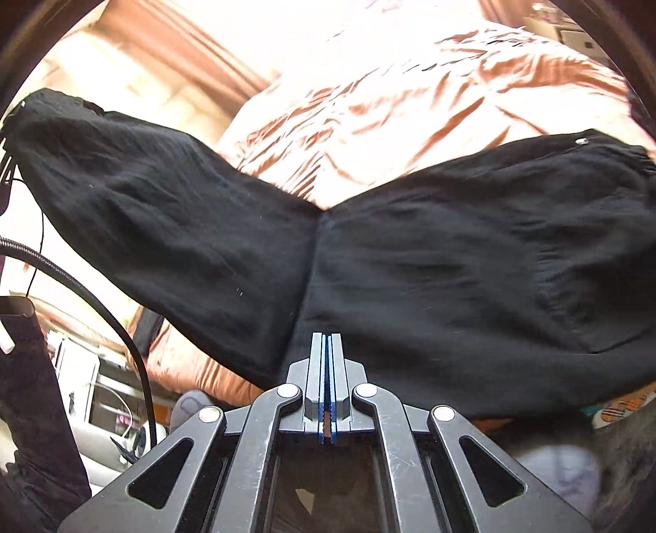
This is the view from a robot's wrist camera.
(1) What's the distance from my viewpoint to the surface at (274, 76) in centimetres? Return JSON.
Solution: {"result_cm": 123.7}
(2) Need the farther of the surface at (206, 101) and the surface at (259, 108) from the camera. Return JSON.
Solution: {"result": "surface at (206, 101)"}
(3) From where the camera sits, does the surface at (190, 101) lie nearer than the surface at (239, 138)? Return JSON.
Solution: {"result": false}
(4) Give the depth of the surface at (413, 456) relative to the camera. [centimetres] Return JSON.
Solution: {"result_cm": 4.9}
